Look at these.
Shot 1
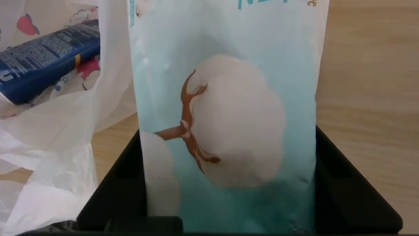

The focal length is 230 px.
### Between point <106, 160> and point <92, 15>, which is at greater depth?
point <92, 15>

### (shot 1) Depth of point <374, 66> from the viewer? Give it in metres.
about 0.179 meters

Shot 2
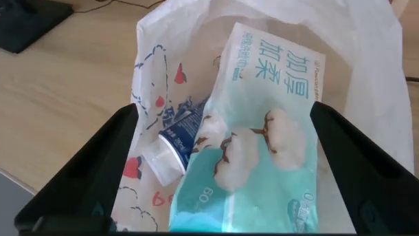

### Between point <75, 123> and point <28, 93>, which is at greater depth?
point <28, 93>

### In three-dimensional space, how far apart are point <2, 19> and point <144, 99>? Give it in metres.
about 0.632 meters

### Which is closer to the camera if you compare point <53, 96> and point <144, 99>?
point <144, 99>

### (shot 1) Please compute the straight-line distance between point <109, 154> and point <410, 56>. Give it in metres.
about 0.256 meters

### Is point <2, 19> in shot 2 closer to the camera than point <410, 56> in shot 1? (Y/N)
N

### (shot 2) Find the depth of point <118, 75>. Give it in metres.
about 0.347 meters

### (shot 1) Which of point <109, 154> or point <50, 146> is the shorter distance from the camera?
point <50, 146>

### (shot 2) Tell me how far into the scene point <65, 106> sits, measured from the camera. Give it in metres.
about 0.333 meters

